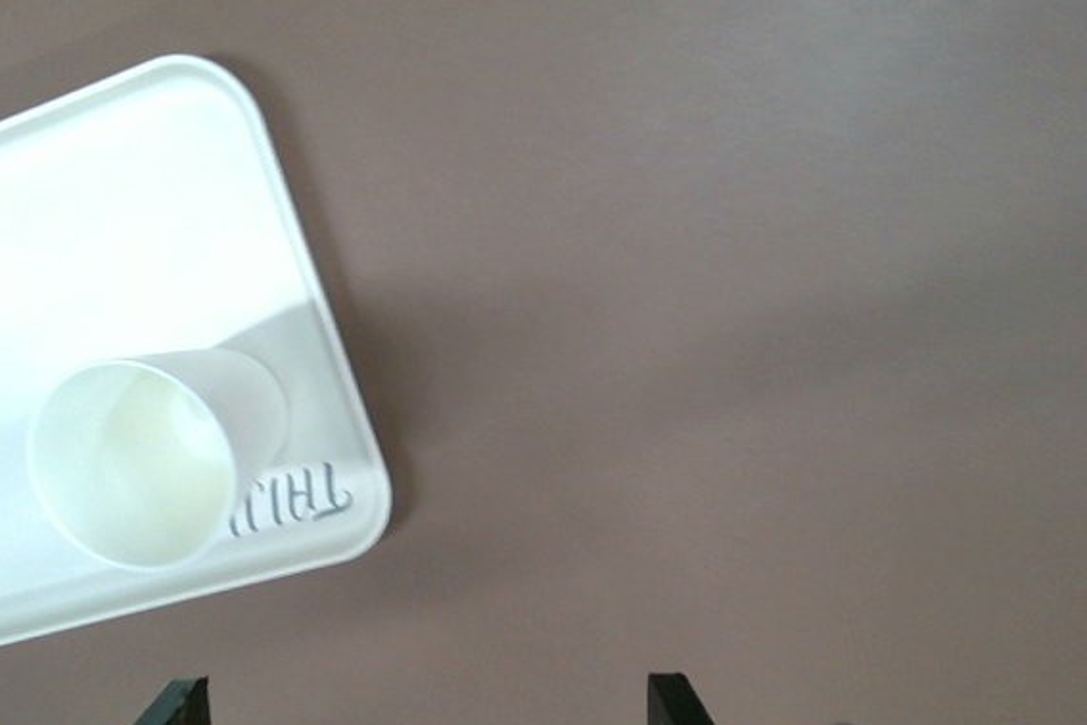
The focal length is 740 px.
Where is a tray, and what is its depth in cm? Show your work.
Pixel: (114, 221)
Opposite edges: (14, 117), (135, 611)
Span in the image = sqrt((135 - 14)**2 + (611 - 117)**2) = 509 px
Real span ~ 22.8 cm
Distance from the camera = focal length * real span / span in the image = 740 * 22.8 / 509 = 33.1 cm
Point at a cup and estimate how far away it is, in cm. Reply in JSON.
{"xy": [148, 447], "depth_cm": 34.1}
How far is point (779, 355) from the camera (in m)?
0.304
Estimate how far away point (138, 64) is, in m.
0.302
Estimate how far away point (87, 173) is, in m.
0.313
